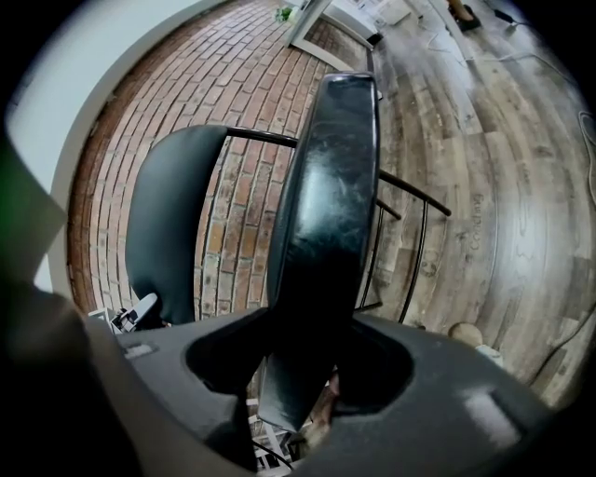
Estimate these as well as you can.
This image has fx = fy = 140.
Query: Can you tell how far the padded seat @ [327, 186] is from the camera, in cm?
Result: 7.2 centimetres
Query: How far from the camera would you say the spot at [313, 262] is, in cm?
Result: 7.3 centimetres
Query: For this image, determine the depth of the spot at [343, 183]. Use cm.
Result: 7.1 centimetres
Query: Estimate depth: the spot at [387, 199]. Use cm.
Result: 66.3 centimetres
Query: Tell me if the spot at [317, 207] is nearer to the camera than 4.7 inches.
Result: yes
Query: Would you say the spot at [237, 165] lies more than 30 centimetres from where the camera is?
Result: yes
